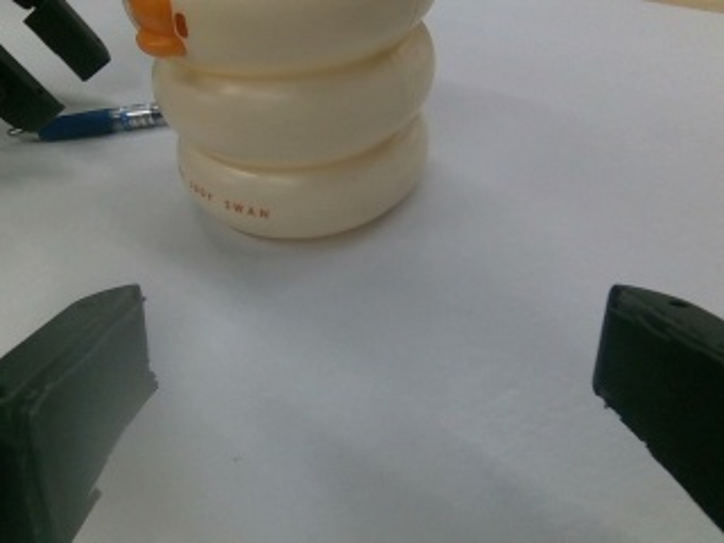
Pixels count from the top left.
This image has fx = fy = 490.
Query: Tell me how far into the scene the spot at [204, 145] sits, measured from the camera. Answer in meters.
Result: The camera is 0.159 meters from the spot at [204, 145].
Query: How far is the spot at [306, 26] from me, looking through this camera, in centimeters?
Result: Depth: 12.7 centimeters.
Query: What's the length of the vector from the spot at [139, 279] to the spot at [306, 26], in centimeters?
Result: Best guess: 10.7 centimeters.
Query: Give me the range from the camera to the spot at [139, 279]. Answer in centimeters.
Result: It's 17.6 centimeters away.
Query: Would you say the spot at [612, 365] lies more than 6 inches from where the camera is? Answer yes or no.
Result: no
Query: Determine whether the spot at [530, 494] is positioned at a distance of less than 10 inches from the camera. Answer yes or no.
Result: yes
